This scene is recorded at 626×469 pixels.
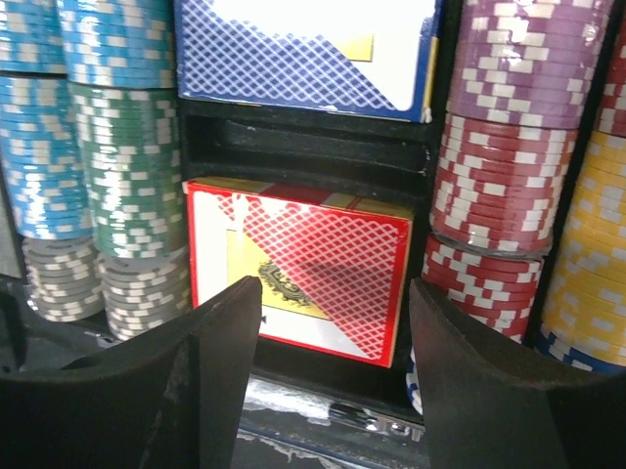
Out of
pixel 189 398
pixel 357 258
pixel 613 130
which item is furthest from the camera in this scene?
pixel 357 258

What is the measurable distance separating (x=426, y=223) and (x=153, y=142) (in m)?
0.108

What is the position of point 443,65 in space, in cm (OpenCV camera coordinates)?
(4.2, -5.4, 13.1)

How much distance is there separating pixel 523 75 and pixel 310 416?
18.8cm

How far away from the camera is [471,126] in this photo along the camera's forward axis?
120mm

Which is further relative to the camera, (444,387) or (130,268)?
(130,268)

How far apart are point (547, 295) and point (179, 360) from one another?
0.122 meters

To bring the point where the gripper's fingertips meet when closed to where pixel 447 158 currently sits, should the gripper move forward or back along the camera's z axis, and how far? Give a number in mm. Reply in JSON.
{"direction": "back", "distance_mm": 20}

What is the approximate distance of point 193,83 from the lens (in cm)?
15.7

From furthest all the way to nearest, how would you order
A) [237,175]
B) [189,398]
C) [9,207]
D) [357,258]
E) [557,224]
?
[9,207] > [237,175] > [357,258] > [557,224] > [189,398]

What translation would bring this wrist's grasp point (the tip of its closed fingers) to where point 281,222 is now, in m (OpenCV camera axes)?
(-0.019, -0.023, 0.016)

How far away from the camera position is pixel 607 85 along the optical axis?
113 millimetres

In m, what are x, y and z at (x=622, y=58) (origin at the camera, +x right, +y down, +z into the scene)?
(0.084, -0.048, 0.107)

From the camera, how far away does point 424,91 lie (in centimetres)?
13.0

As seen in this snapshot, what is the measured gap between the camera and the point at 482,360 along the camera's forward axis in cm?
7.3

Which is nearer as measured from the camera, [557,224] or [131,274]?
[557,224]

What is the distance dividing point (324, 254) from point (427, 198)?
0.146 feet

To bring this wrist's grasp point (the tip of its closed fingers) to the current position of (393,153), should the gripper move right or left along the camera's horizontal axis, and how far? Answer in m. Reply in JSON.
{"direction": "right", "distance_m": 0.024}

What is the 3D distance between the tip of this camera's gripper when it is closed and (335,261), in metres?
0.016

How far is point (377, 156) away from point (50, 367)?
0.903ft

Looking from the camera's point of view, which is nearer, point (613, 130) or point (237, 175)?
point (613, 130)

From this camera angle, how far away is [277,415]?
9.65 inches

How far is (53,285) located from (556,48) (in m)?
0.220

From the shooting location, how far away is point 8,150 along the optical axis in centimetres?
18.3

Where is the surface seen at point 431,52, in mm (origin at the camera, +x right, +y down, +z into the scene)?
(37, -56, 127)

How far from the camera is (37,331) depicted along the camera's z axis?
0.968 ft

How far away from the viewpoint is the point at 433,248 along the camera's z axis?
0.464 feet
